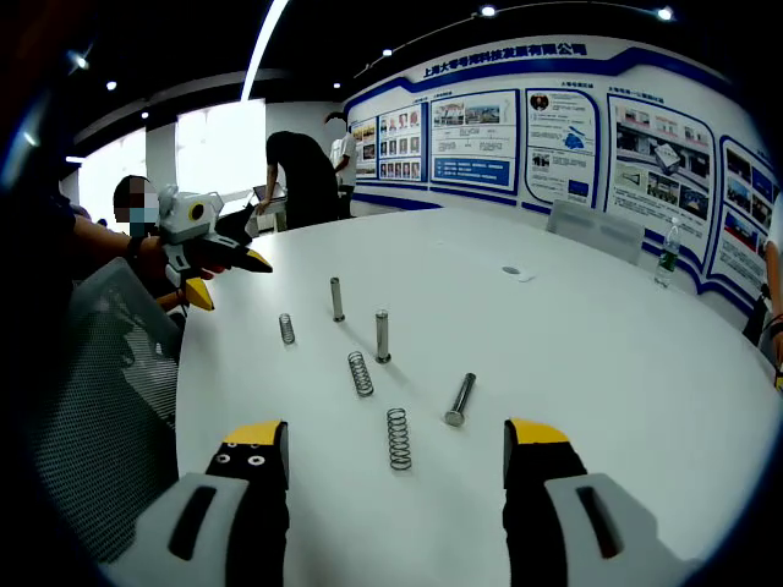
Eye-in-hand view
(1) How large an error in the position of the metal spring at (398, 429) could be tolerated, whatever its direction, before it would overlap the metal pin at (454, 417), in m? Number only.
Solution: 0.031
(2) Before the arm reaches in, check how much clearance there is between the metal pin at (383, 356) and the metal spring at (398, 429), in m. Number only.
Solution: 0.065
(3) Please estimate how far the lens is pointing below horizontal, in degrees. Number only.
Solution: 28
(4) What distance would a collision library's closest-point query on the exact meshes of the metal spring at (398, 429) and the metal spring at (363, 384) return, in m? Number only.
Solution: 0.029
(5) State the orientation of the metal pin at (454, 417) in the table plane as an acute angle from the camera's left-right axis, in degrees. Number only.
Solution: 58
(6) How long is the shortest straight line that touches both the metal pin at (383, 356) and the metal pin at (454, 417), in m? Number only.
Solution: 0.080
